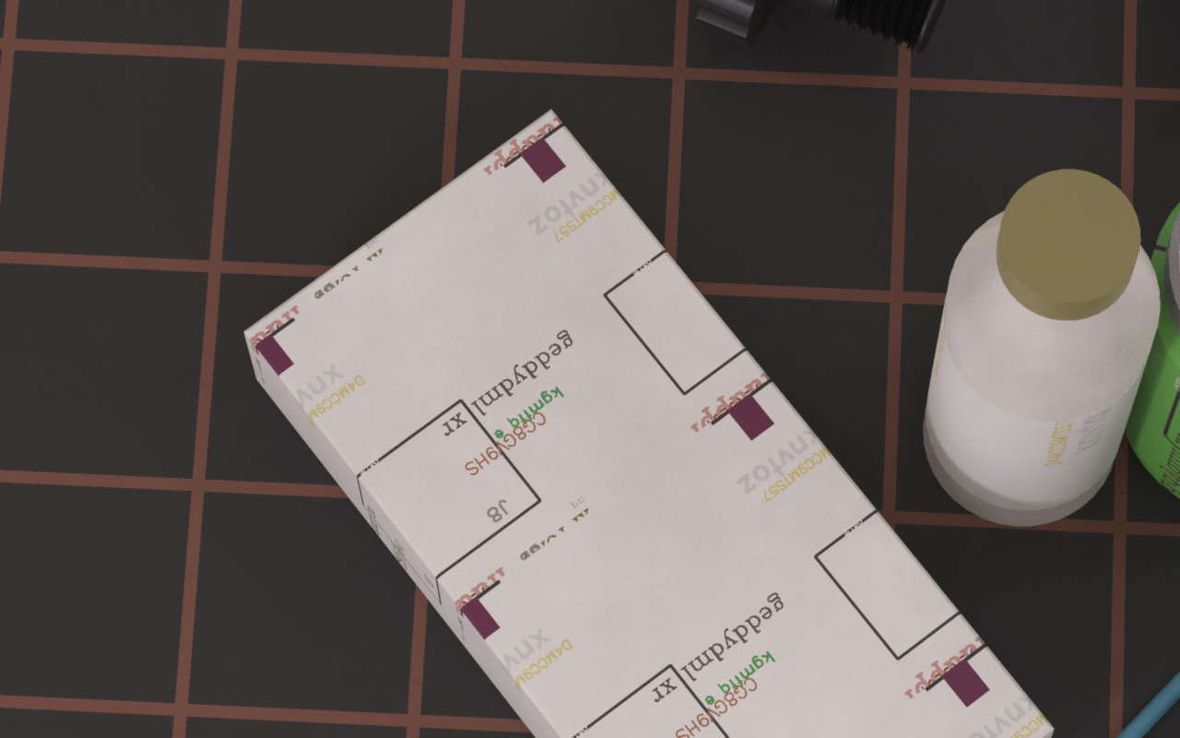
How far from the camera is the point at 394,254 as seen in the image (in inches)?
45.73

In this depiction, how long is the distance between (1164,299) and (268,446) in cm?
22.8

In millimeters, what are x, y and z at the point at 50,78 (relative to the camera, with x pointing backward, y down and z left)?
(-1219, -72, 134)

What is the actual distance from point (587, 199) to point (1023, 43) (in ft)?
0.418

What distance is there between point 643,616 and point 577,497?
3.3cm

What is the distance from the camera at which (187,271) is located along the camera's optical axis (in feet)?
3.950

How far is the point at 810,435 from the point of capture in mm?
1147

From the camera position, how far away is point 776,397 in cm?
115.0

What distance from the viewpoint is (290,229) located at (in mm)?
1207

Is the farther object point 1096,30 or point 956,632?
point 1096,30

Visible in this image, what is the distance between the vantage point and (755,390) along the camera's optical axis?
115.1cm

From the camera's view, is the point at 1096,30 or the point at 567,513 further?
the point at 1096,30

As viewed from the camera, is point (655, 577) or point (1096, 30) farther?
point (1096, 30)

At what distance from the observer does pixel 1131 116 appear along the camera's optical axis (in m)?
1.212

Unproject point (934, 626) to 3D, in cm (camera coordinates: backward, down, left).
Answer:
(-113.3, 6.0, -8.0)

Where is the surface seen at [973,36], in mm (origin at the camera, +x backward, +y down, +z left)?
(-1219, -83, -96)

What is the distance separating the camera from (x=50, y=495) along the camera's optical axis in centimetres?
118.8

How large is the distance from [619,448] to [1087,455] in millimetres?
109

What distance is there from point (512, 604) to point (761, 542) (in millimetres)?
60

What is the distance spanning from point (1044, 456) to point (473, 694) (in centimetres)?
15.2

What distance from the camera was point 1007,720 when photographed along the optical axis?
1127 millimetres
